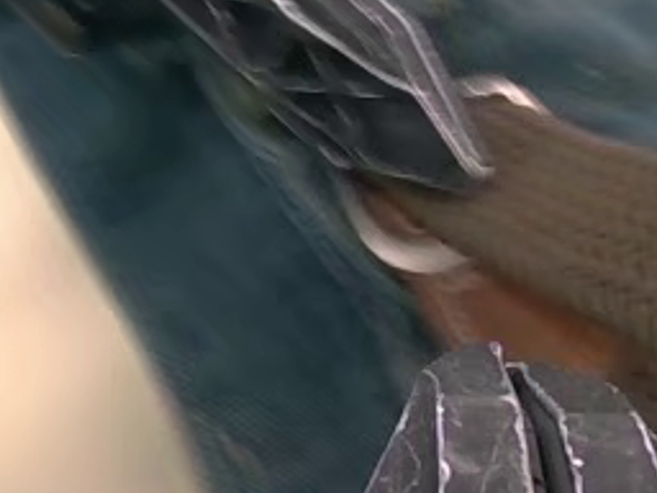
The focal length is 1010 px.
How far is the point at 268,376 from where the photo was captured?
171mm

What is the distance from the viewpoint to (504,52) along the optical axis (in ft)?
0.722

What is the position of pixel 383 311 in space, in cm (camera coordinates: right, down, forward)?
(1.0, 1.1, 16.9)

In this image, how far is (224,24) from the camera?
0.168m

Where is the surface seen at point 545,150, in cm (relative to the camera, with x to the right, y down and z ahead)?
(3.7, -1.6, 16.7)

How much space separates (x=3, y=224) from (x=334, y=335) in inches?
3.25

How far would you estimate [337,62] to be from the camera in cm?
16.3

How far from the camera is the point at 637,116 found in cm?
20.4

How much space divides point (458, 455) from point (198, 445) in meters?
0.105

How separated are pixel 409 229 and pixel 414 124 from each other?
1.8cm

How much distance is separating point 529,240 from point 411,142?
24mm

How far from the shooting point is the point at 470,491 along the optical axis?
0.223 feet

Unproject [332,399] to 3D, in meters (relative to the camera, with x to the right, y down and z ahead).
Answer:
(0.001, 0.025, 0.165)

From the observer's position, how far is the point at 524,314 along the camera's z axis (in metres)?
0.152

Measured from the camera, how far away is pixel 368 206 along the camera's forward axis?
0.563 ft

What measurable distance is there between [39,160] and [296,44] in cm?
7.2

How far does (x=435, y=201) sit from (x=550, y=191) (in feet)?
0.065

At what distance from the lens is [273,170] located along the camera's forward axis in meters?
0.190
